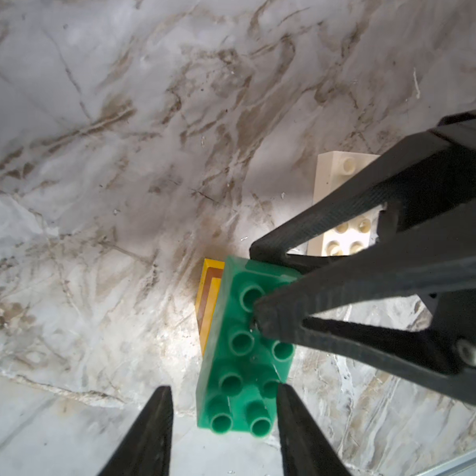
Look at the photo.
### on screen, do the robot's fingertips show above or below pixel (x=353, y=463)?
In the picture, the robot's fingertips are above pixel (x=353, y=463).

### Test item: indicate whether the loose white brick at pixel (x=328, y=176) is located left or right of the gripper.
My answer: right.

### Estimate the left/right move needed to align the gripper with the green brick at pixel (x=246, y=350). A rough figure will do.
7 millimetres to the right or so.

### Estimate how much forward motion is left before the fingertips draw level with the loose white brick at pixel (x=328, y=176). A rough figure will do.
Roughly 98 millimetres.

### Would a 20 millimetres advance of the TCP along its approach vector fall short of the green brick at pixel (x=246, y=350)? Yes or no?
No.

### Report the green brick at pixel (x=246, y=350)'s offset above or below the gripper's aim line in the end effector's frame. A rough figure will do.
Approximately 13 millimetres up.

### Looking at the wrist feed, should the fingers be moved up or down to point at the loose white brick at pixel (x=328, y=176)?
Nudge it up.

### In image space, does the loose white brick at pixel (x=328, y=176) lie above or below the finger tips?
In the image, the loose white brick at pixel (x=328, y=176) is above the finger tips.

